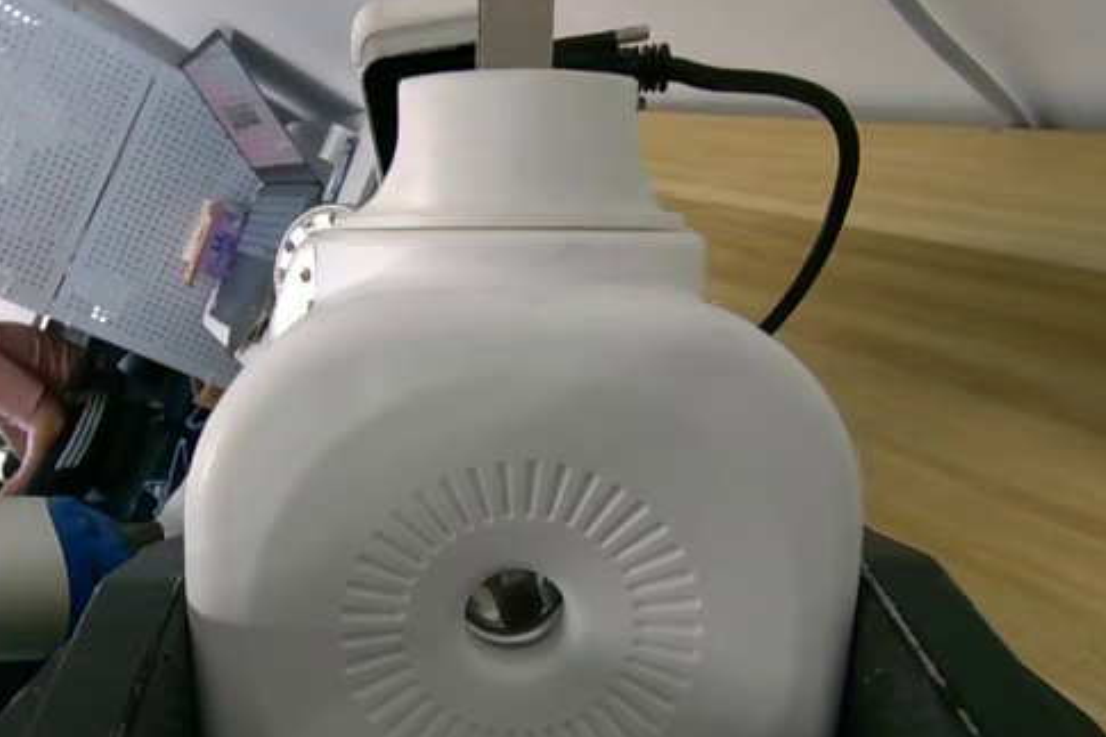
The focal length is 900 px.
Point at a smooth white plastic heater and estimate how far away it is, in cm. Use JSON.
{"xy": [523, 569], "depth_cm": 7.7}
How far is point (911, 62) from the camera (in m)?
0.40
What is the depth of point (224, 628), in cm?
7.3
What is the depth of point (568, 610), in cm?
7.4
